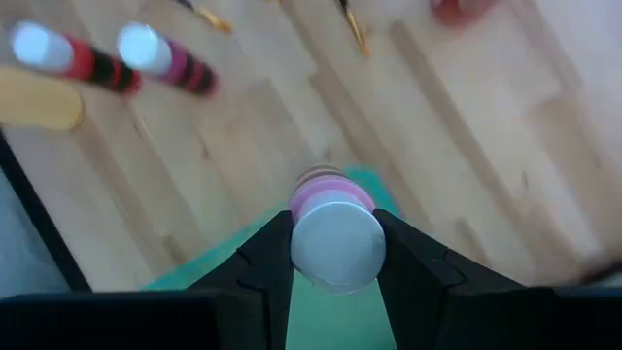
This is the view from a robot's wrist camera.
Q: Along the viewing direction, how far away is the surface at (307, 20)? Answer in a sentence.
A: Its depth is about 29.3 cm.
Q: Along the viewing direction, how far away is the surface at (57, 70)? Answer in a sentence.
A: Its depth is about 23.5 cm.
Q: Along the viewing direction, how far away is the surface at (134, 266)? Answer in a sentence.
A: Its depth is about 32.3 cm.
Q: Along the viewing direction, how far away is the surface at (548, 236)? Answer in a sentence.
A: Its depth is about 27.9 cm.
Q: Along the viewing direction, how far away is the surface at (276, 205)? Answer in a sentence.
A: Its depth is about 30.5 cm.
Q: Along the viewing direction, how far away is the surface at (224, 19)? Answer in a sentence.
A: Its depth is about 30.2 cm.
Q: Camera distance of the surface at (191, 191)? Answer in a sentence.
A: I'd say 31.3 cm.
